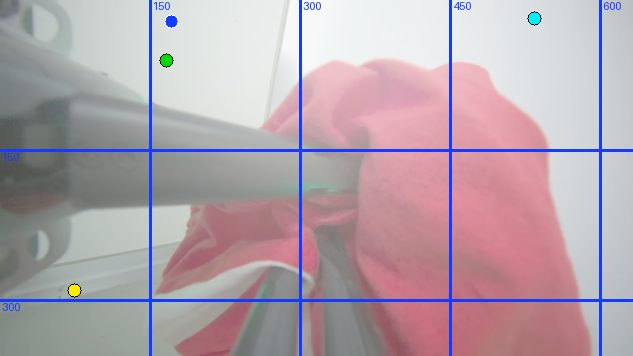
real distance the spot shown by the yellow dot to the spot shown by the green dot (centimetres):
56
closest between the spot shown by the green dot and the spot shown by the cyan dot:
spot shown by the cyan dot
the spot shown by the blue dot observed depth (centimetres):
46
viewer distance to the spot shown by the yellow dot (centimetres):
54
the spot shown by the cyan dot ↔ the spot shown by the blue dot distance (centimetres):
65
